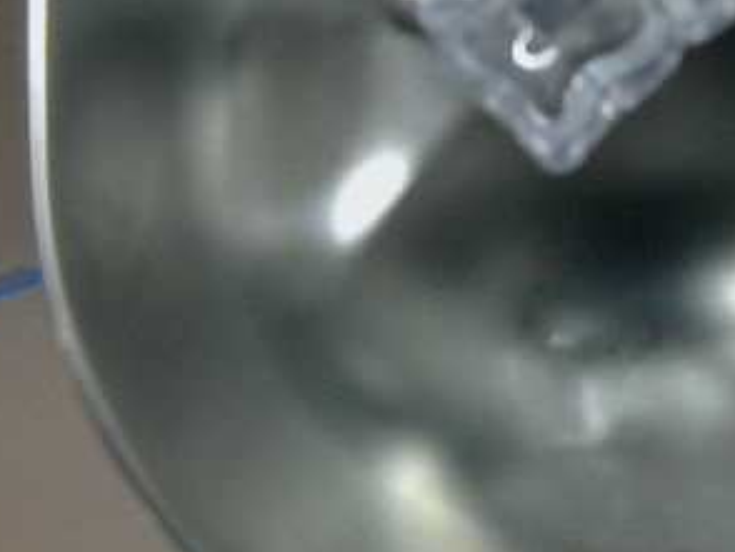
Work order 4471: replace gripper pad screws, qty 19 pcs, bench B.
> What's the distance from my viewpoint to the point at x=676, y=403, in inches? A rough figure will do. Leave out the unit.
6
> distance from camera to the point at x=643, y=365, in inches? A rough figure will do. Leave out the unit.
6
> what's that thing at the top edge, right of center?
It's a clear, translucent piece with wavy edges that come to a point, but I can't tell exactly what it is.
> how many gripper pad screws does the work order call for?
The work order calls for 19 pcs.
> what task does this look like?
Unclear, too close up and blurry to tell
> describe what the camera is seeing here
A blurry close-up of a shiny, dark grey curved surface with bright reflections, a clear pointed piece at the top, and a brown surface with a bit of blue at the left.
